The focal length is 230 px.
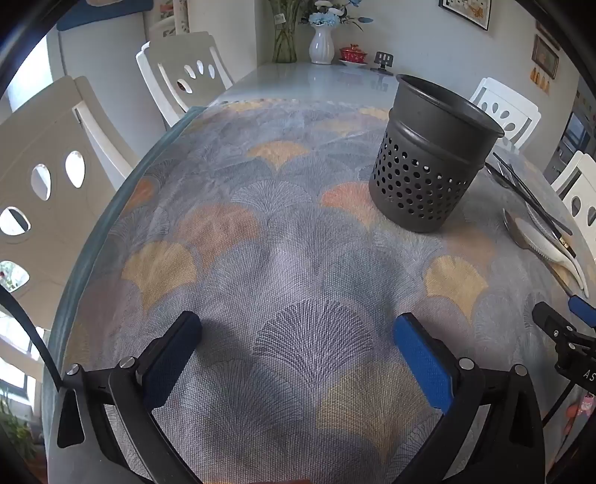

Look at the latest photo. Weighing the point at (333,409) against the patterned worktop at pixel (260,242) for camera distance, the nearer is the point at (333,409).
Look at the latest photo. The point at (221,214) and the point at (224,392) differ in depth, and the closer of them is the point at (224,392).
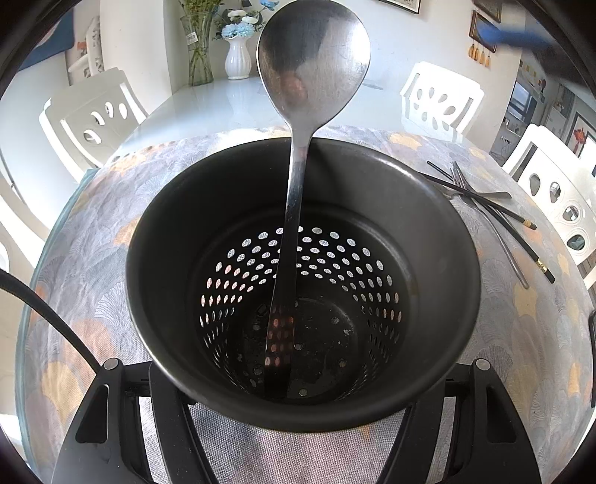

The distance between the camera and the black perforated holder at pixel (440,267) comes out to 0.052 m.
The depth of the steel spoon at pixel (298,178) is 0.068 m.
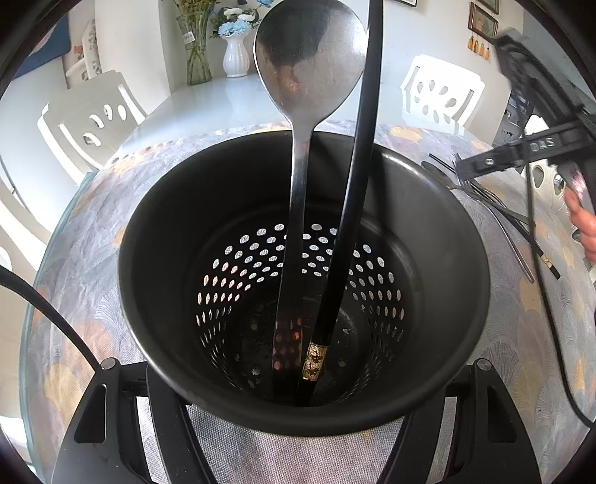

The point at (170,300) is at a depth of 0.052 m.
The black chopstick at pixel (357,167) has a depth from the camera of 0.060 m.
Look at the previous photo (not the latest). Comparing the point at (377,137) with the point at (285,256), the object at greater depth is the point at (377,137).
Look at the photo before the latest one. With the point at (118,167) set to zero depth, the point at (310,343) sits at -0.113 m.
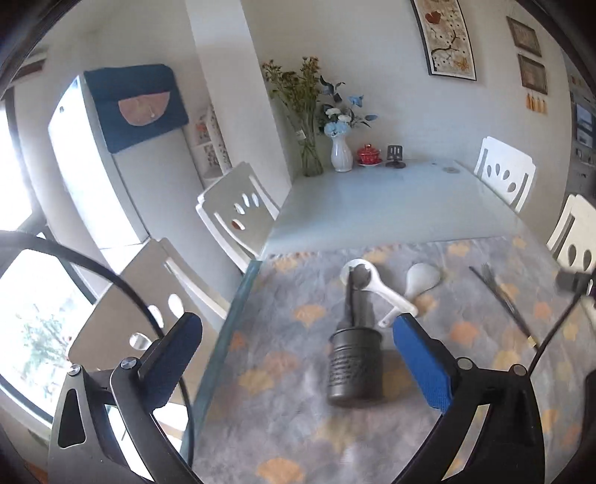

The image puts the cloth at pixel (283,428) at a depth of 0.227 m.
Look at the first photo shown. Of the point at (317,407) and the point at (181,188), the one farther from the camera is the point at (181,188).
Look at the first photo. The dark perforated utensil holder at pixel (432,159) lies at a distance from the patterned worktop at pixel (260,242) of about 0.110 m.
